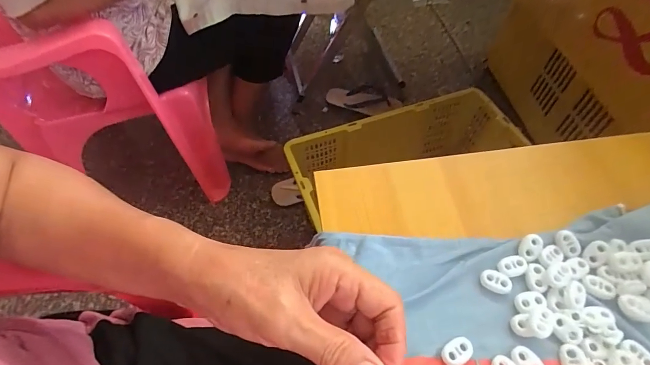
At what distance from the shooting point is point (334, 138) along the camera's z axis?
0.756 meters

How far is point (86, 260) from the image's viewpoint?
0.261m

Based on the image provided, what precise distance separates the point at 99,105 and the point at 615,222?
826mm

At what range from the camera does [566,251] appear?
0.922ft

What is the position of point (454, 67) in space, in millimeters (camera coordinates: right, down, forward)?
(447, -398, 1228)

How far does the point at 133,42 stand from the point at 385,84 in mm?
762

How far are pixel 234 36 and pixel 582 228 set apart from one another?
66.8 centimetres

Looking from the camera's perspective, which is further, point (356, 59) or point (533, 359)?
point (356, 59)

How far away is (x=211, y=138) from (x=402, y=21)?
89.5cm

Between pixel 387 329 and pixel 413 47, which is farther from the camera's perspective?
pixel 413 47

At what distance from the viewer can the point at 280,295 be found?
0.627 ft

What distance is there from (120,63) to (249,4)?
9.28 inches

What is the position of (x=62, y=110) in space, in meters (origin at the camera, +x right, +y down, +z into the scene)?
(-0.515, -0.141, 0.697)

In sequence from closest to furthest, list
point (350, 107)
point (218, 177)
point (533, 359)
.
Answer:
point (533, 359)
point (218, 177)
point (350, 107)

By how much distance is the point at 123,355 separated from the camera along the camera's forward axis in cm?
33.7

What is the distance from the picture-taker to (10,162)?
0.903ft

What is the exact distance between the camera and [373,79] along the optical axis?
1.240m

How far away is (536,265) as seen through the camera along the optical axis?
27.5cm

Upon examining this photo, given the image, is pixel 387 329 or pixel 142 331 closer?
pixel 387 329

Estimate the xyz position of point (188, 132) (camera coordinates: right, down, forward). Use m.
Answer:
(-0.305, -0.111, 0.796)

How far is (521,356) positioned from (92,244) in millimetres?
307

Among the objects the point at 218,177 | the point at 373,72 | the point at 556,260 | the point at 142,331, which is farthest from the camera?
the point at 373,72

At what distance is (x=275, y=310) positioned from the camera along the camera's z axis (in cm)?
18.5
